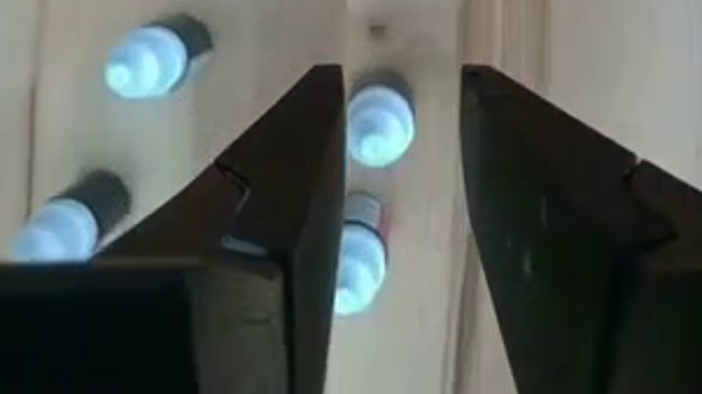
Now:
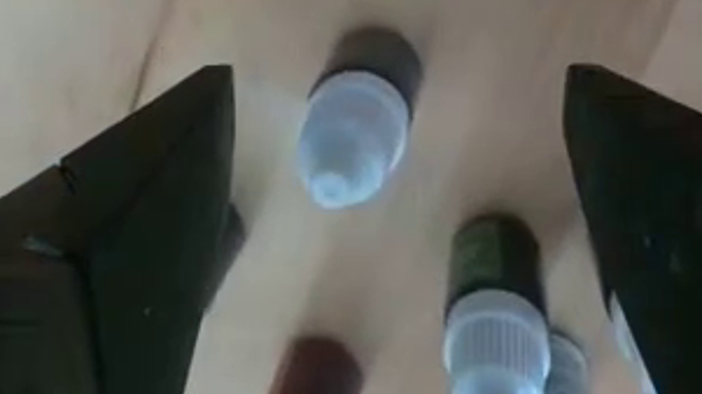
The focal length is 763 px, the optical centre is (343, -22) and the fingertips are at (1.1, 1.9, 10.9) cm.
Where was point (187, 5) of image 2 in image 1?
[51, 43]
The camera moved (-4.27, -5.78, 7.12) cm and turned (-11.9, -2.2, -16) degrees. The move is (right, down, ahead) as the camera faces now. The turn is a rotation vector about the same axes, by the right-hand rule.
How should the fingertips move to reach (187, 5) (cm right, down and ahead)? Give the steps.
In image 1: (51, 43)
Lens distortion: small
With the camera's turn undone = (51, 43) rotated by (11.9, 2.2, 16) degrees = (95, -193)
Shift in y = -193 − 5 = -198 px
Pixels from centre = -193 − (-22) = -171 px
Depth = (focal length × move down − pixels from centre × move ahead) ÷ shift = (763 × (-5.78) − (-171) × 7.12) ÷ (-198) = (-4410.14 − (-1217.52)) ÷ (-198) = -3192.62 ÷ (-198) = 16.1 cm
Right of the camera = (x − centre x) × depth ÷ focal length = (187 − 343) × 16.1 ÷ 763 = -3.3 cm
Down from the camera = (y − centre y) × depth ÷ focal length = (5 − (-22)) × 16.1 ÷ 763 = 0.6 cm
From the fingertips = (right, down, depth) − fingertips = (-3.3, 0.6, 16.1) − (1.1, 1.9, 10.9) = (-4.4, -1.3, 5.2) cm
Between the fingers? no
